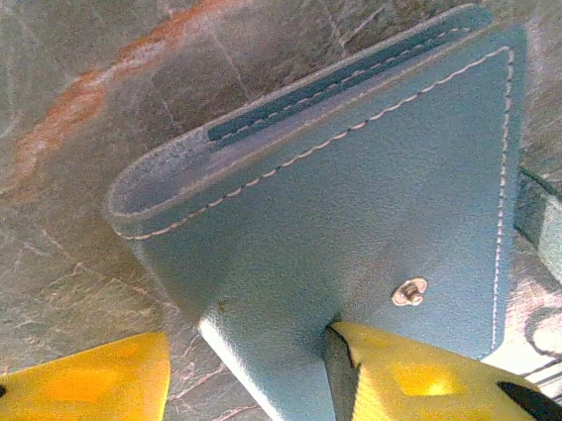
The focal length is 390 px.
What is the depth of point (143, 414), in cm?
7.2
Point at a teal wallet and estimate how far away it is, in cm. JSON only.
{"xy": [281, 219], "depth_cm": 6.5}
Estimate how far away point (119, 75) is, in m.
0.063
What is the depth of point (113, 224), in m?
0.060
